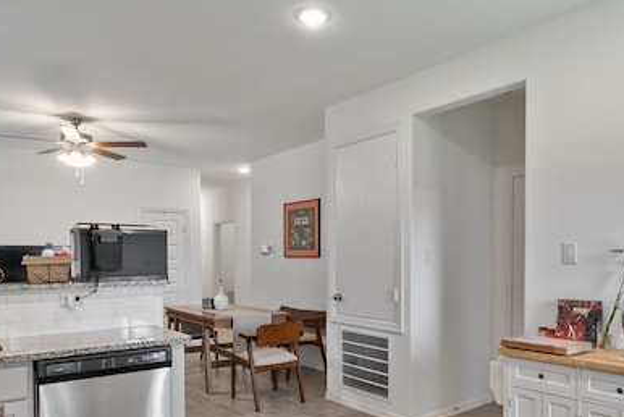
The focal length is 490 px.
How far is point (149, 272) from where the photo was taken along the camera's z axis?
3.16 m

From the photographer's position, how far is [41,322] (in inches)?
112

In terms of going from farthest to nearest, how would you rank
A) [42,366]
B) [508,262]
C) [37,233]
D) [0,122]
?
[37,233]
[0,122]
[508,262]
[42,366]

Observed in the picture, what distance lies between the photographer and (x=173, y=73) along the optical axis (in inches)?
156

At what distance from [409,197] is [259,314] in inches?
90.7

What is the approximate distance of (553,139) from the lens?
9.07ft

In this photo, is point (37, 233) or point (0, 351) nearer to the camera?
point (0, 351)

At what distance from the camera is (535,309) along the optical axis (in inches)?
108

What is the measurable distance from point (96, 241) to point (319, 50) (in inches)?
72.8

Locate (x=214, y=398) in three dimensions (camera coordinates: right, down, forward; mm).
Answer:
(-902, 1794, 4572)

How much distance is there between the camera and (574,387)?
215 cm

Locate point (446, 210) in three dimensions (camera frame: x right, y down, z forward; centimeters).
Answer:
(111, 2, 388)

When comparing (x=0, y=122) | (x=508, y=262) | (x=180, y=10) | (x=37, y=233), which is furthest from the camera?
(x=37, y=233)

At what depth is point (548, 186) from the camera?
9.07ft

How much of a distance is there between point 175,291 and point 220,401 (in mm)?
3523

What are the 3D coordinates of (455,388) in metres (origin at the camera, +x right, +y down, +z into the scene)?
(1.20, 1.50, 3.83)

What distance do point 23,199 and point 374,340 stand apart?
16.7ft

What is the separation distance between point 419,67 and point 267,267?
3.88 meters

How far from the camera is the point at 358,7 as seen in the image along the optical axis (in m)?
2.82

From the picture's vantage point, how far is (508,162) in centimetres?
416

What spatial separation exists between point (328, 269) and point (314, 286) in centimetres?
134

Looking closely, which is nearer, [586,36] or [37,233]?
[586,36]

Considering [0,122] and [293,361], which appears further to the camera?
[0,122]
